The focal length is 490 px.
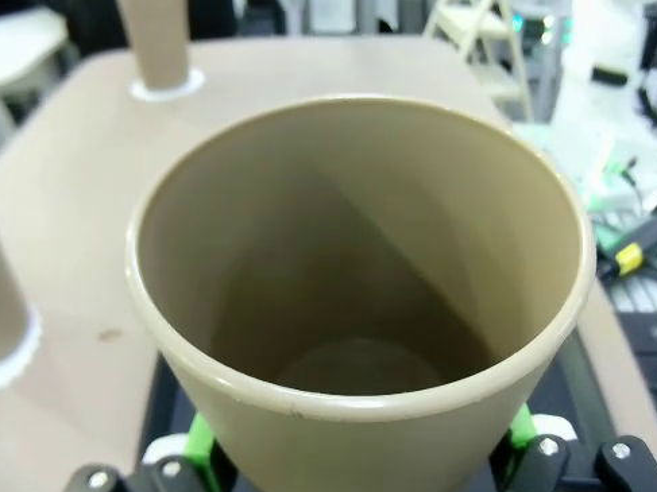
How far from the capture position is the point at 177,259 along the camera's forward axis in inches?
3.90

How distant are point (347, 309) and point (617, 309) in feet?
1.60

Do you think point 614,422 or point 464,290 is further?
point 614,422

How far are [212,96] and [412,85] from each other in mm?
250

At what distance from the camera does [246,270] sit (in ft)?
0.41

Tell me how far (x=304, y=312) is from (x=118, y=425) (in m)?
0.19

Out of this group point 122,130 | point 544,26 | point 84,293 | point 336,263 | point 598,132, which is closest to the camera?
point 336,263

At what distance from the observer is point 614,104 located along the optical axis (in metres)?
0.59

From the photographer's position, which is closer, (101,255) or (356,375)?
(356,375)

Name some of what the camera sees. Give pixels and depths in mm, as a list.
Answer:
- cup (360,297): 148 mm

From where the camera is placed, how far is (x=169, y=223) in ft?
0.31

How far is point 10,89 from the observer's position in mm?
732

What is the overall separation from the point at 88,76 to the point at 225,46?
8.64 inches

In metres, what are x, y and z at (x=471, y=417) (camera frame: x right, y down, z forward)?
(0.020, 0.024, 0.064)

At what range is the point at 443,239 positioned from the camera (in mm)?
126

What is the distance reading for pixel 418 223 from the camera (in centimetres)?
12.7

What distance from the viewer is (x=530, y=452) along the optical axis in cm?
9.3

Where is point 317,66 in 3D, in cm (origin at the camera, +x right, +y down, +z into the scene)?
(-1.4, -24.4, 63.7)
